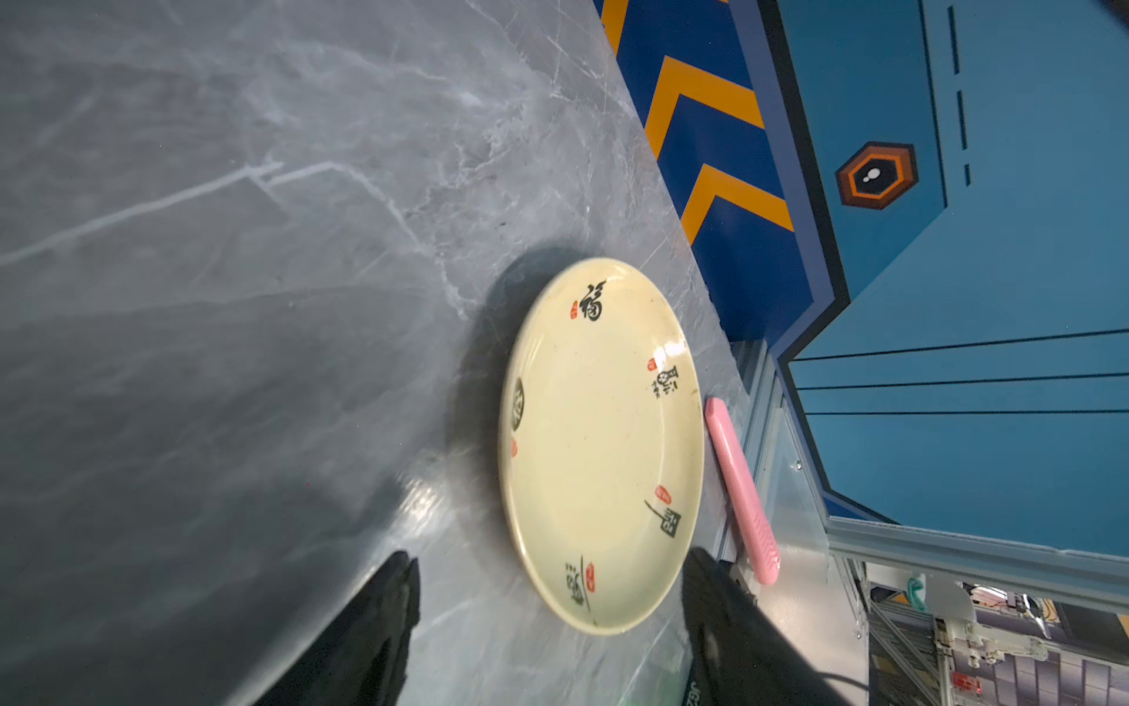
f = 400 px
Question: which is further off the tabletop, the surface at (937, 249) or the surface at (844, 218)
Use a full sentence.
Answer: Of the surface at (937, 249) and the surface at (844, 218), the surface at (937, 249) is higher.

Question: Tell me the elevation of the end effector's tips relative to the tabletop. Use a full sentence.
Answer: The tool tip's height over the tabletop is 5.1 centimetres.

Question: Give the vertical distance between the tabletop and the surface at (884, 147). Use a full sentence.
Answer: Measured up from the tabletop, the surface at (884, 147) is at 11.3 centimetres.

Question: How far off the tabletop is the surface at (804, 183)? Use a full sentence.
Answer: Measured up from the tabletop, the surface at (804, 183) is at 6.4 centimetres.

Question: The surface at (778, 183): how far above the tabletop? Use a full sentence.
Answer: Relative to the tabletop, the height of the surface at (778, 183) is 4.7 centimetres.

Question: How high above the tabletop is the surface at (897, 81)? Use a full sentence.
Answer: Measured up from the tabletop, the surface at (897, 81) is at 12.4 centimetres.

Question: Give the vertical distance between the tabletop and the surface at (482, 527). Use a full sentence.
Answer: Measured up from the tabletop, the surface at (482, 527) is at 0.0 centimetres.

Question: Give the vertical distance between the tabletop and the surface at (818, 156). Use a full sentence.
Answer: Relative to the tabletop, the height of the surface at (818, 156) is 7.6 centimetres.

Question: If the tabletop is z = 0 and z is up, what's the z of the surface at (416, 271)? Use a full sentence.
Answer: The surface at (416, 271) is 0.0 centimetres above the tabletop.

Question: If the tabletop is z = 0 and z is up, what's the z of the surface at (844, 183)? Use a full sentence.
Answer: Relative to the tabletop, the height of the surface at (844, 183) is 8.8 centimetres.

